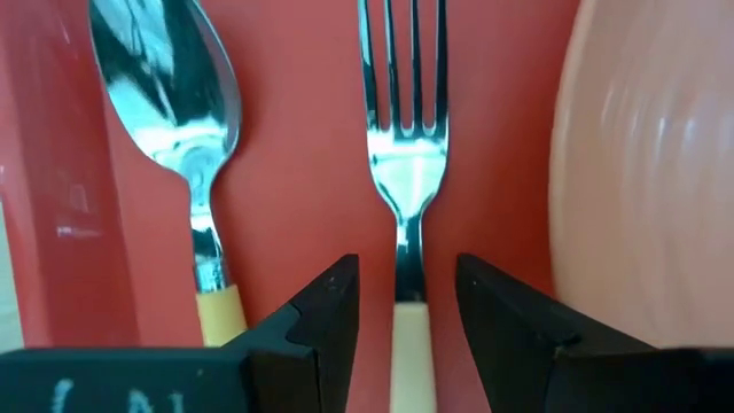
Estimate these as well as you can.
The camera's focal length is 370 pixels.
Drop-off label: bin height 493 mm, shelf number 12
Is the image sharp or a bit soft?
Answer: The image is a bit soft, with fine detail looking smeared.
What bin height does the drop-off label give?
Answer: The label gives a bin height of 493 mm.
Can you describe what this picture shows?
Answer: A black gripper is over a red surface with a fork between its fingers, a spoon on the left and a smooth, pale pinkish curved object on the right.
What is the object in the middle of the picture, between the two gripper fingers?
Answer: It is a metal fork with a pale handle.
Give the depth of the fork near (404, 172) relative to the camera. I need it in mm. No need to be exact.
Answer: 114 millimeters.
